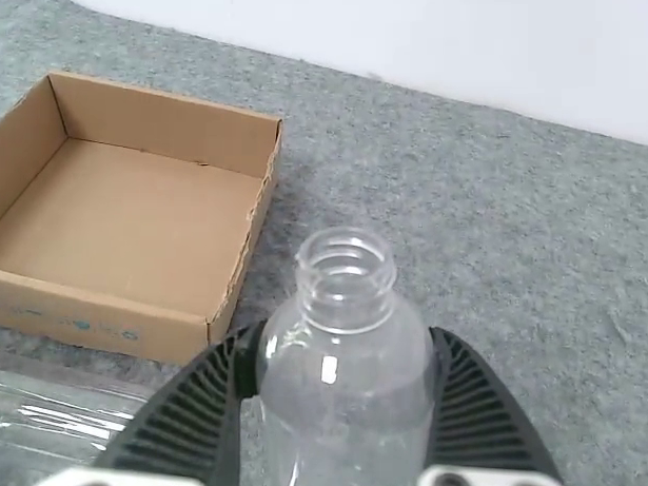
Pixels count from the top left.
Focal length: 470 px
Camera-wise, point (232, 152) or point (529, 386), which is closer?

Point (529, 386), I think.

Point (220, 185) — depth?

Approximately 39.5 cm.

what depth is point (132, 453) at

Around 8.1 cm.

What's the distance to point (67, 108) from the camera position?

Close to 38.0 cm.

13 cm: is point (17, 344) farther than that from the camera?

yep

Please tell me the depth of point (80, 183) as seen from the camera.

Maybe 37.7 cm.

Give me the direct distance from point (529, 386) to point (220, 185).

Just about 28.1 cm.

